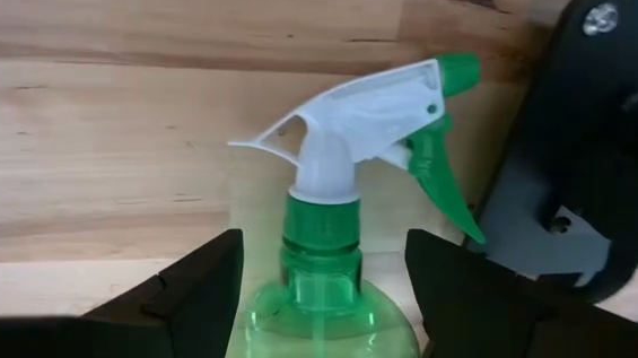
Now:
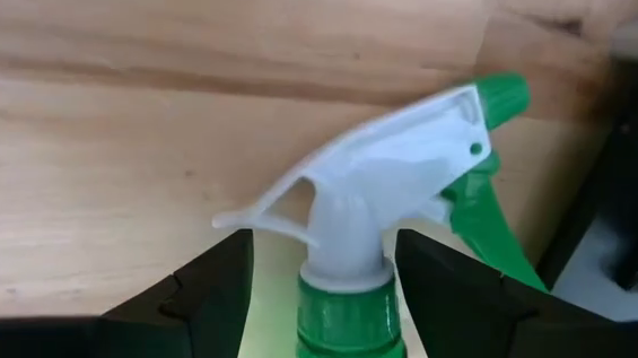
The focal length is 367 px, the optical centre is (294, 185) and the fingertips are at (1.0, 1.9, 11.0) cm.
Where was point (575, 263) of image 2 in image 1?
[503, 203]
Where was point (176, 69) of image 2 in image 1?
[159, 52]
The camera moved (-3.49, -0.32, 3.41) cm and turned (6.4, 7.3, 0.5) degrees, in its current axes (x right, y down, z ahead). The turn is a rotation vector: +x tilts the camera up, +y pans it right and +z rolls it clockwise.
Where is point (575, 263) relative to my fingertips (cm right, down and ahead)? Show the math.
Same point in image 1: (503, 203)
Lens distortion: small
With the camera's turn undone = (503, 203) rotated by (-6.4, -7.3, -0.5) degrees = (447, 241)
Parallax in x = 447 − 575 = -128 px
Pixels from centre = 447 − 294 = 153 px
Depth = (focal length × move right − pixels from centre × move ahead) / parallax = (367 × (-3.49) − 153 × 3.41) / (-128) = (-1280.83 − 521.73) / (-128) = -1802.56 / (-128) = 14.1 cm
Right of the camera ≈ 11.0 cm
Down from the camera ≈ 3.1 cm
From the fingertips = (right, down, depth) − fingertips = (11.0, 3.1, 14.1) − (1.0, 1.9, 11.0) = (10.0, 1.2, 3.1) cm
If I closed now, would that point be between the fingertips? no
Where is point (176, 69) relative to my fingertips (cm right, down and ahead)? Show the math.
Same point in image 1: (159, 52)
Lens distortion: small
With the camera's turn undone = (159, 52) rotated by (-6.4, -7.3, -0.5) degrees = (108, 92)
Parallax in x = 108 − 176 = -68 px
Pixels from centre = 108 − 294 = -186 px
Depth = (focal length × move right − pixels from centre × move ahead) / parallax = (367 × (-3.49) − (-186) × 3.41) / (-68) = (-1280.83 − (-634.26)) / (-68) = -646.57 / (-68) = 9.5 cm
Right of the camera = (x − centre x) × depth / focal length = (176 − 294) × 9.5 / 367 = -3.1 cm
Down from the camera = (y − centre y) × depth / focal length = (69 − 185) × 9.5 / 367 = -3.0 cm
From the fingertips = (right, down, depth) − fingertips = (-3.1, -3.0, 9.5) − (1.0, 1.9, 11.0) = (-4.1, -4.9, -1.5) cm
If I closed now, would that point be between the fingertips? no
